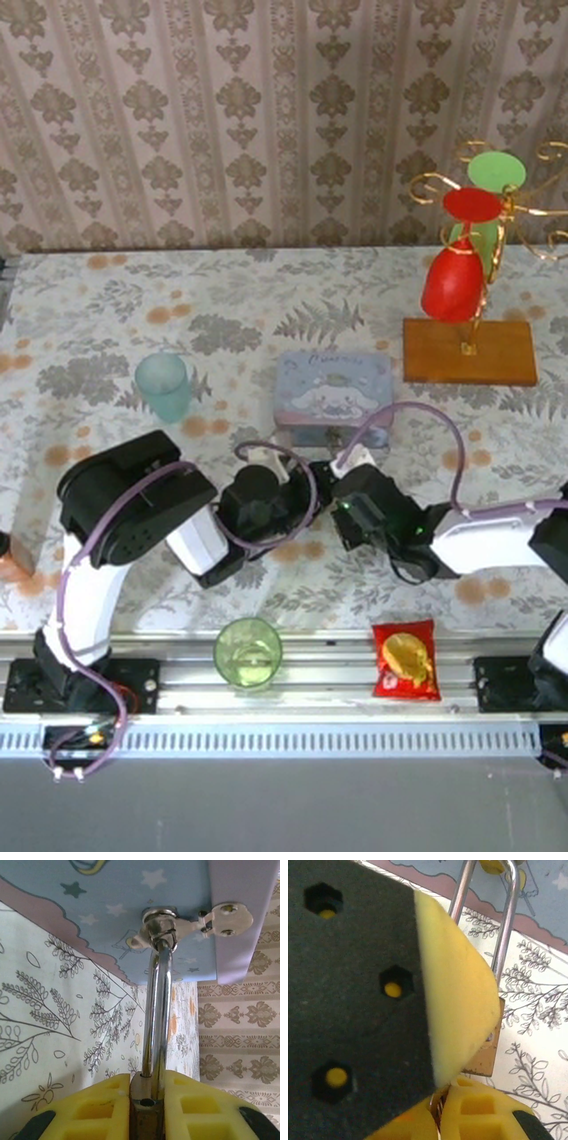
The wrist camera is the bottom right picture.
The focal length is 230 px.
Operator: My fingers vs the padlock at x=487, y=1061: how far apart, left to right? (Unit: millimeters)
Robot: Right: 14 millimeters.
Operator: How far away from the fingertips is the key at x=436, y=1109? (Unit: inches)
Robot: 0.6 inches.
